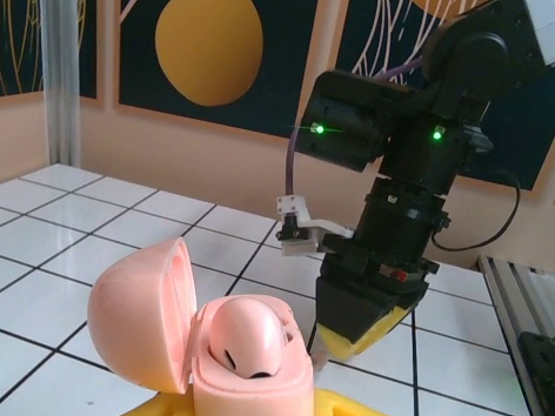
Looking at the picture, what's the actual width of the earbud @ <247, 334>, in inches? 0.5
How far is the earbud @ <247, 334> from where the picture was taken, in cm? 7.5
